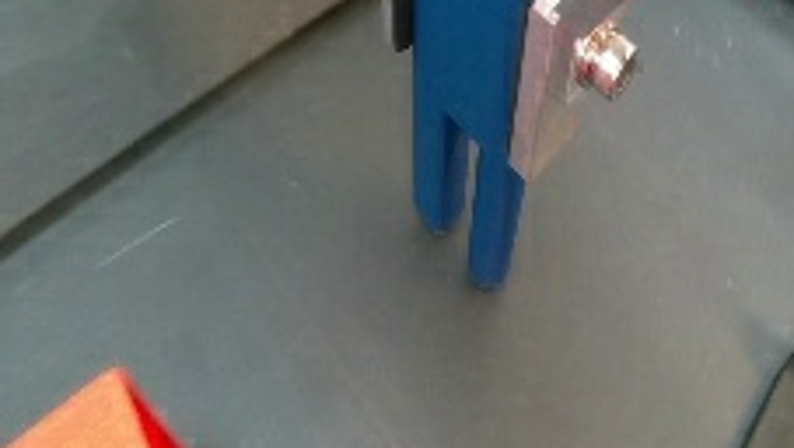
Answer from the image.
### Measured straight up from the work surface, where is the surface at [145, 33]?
2.7 centimeters.

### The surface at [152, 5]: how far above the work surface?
3.2 centimeters.

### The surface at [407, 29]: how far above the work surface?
7.0 centimeters.

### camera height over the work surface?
16.9 centimeters.

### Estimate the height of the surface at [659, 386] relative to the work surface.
0.0 centimeters.

